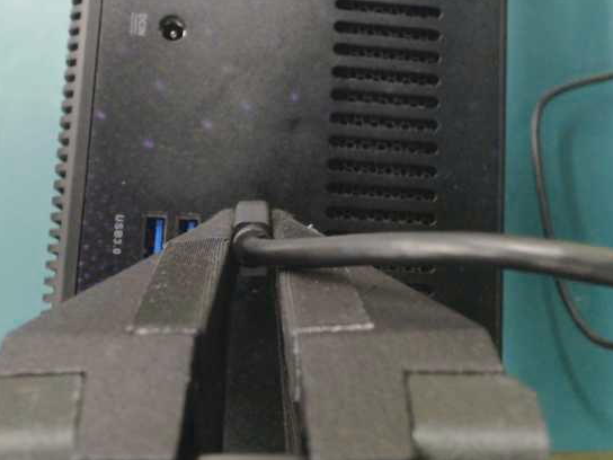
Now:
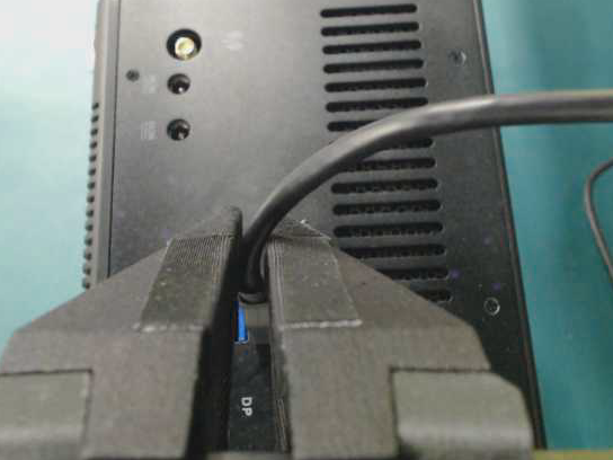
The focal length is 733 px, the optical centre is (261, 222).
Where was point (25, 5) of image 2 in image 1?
out of view
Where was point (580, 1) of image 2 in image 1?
out of view
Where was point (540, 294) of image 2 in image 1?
hidden
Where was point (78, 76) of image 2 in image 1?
out of view
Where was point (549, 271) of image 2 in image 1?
hidden
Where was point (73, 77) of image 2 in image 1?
out of view
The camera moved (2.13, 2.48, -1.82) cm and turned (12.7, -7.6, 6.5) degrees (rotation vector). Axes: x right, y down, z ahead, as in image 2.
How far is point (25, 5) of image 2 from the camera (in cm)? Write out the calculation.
In image 1: out of view, so can't triangulate
Depth by eye ≈ 44.4 cm
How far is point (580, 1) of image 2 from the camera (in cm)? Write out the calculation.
In image 1: out of view, so can't triangulate
Depth by eye ≈ 43.6 cm
